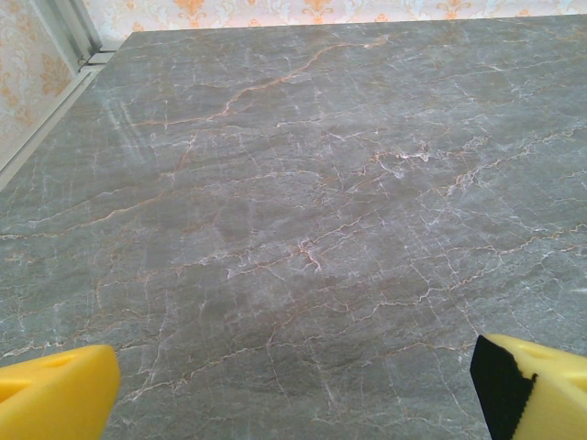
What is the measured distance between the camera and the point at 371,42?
355mm

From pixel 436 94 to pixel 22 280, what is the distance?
317mm

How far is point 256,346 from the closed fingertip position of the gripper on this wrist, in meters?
0.084

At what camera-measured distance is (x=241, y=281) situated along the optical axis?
19.5 cm

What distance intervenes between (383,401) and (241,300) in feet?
0.270

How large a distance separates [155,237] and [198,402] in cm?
10.3

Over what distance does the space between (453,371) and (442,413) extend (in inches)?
0.74

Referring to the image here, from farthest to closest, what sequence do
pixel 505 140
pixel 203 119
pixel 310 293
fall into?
pixel 203 119, pixel 505 140, pixel 310 293

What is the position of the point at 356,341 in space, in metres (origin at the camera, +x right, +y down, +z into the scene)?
(0.032, 0.057, 0.169)

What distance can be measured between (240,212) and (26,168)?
183mm

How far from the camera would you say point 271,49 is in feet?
1.190

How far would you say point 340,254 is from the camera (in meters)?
0.200

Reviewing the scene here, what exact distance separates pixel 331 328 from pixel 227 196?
0.364 ft

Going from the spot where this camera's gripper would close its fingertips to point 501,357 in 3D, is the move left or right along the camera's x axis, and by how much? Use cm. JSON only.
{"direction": "right", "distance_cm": 4.7}

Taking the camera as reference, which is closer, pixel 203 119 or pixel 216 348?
pixel 216 348

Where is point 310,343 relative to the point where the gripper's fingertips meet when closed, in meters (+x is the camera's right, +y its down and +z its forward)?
(0.009, 0.023, 0.077)

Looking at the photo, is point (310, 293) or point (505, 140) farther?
point (505, 140)

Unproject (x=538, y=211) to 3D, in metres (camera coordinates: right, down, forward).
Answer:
(0.145, -0.006, 0.207)

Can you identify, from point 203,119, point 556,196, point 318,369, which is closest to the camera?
point 318,369

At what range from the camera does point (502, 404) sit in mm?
82

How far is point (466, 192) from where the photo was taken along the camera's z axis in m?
0.221

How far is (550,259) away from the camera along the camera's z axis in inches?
7.35

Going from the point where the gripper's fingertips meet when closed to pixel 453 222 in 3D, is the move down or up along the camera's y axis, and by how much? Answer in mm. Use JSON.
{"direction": "up", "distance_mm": 34}

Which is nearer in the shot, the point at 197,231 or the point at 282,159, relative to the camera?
the point at 197,231

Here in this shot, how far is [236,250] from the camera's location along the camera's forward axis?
0.685 ft

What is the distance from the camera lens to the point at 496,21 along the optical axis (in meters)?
0.361

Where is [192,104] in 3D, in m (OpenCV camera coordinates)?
(-0.084, -0.100, 0.311)
